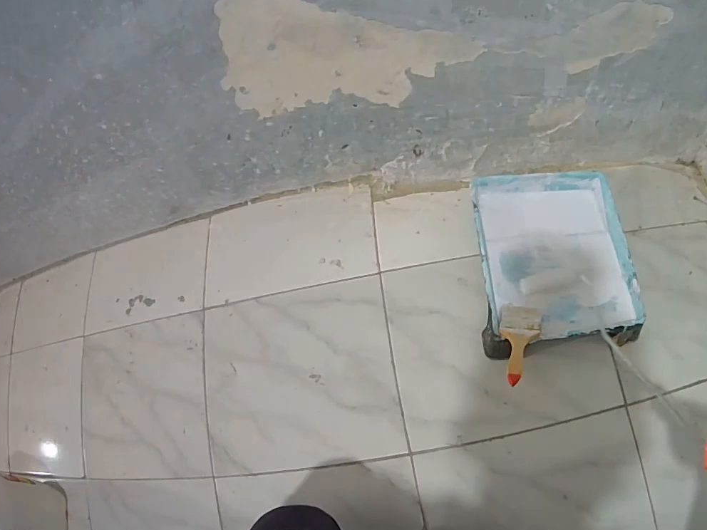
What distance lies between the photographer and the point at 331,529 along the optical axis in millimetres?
482

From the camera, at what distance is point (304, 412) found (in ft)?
2.58

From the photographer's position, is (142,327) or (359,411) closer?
(359,411)

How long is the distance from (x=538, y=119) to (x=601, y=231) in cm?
27.2

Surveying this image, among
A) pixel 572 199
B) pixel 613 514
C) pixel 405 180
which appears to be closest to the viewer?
pixel 613 514

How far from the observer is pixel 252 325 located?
2.934 ft

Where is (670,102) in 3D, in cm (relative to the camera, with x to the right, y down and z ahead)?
(65.8, -37.9, 72.9)

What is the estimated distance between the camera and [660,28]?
0.57 m

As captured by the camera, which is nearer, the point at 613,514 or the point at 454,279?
the point at 613,514

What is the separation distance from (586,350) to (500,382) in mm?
173

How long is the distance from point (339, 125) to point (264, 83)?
0.581ft

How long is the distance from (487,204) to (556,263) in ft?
0.59

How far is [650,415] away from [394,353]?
0.49 metres

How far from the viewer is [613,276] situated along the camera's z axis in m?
0.71

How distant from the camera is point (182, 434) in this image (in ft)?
2.65

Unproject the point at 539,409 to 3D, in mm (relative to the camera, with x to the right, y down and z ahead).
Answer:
(313, 252, 681)

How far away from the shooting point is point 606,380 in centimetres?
67.6

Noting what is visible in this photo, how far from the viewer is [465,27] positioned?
2.086ft

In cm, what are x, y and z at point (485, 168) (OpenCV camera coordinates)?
(27.8, -21.2, 91.1)

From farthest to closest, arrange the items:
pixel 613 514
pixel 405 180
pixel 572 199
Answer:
pixel 405 180, pixel 572 199, pixel 613 514

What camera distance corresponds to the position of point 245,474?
758mm

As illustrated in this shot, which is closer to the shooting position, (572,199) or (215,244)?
(572,199)

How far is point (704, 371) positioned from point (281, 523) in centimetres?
79.0
